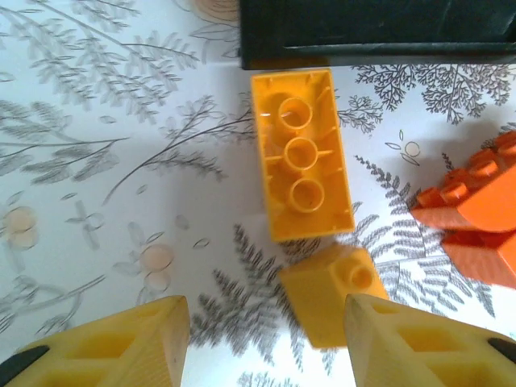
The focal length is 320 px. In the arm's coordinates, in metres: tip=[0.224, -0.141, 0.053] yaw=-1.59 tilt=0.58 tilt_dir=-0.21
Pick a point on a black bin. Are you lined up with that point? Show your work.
Black bin: at (379, 33)
Going straight down, the gripper lands at: (254, 285)
Gap right in the image ≈ 0.043 m
Gap up in the image ≈ 0.093 m
Image right, in the arm's axes = (cos(yaw), sin(yaw)) = (cos(-1.59), sin(-1.59)) = (-0.019, -1.000)
Image up, in the arm's axes = (-sin(yaw), cos(yaw)) = (1.000, -0.019)
Move = gap right * image right + gap up * image up = 0.043 * (-0.019, -1.000) + 0.093 * (1.000, -0.019) = (0.092, -0.045) m
Goal = tip + move = (0.224, -0.141) + (0.092, -0.045) = (0.316, -0.186) m
Length of the move = sqrt(0.092^2 + (-0.045)^2) = 0.102 m
Lined up (within 0.02 m)? 0.102 >= 0.02, so no
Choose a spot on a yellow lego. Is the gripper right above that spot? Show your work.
Yellow lego: at (300, 188)
Going straight down, the gripper lands at: (254, 285)
Gap right in the image ≈ 0.016 m
Gap up in the image ≈ 0.039 m
Image right, in the arm's axes = (cos(yaw), sin(yaw)) = (cos(-1.59), sin(-1.59)) = (-0.019, -1.000)
Image up, in the arm's axes = (-sin(yaw), cos(yaw)) = (1.000, -0.019)
Move = gap right * image right + gap up * image up = 0.016 * (-0.019, -1.000) + 0.039 * (1.000, -0.019) = (0.039, -0.017) m
Goal = tip + move = (0.224, -0.141) + (0.039, -0.017) = (0.263, -0.158) m
Length of the move = sqrt(0.039^2 + (-0.017)^2) = 0.043 m
Lined up (within 0.02 m)? 0.043 >= 0.02, so no
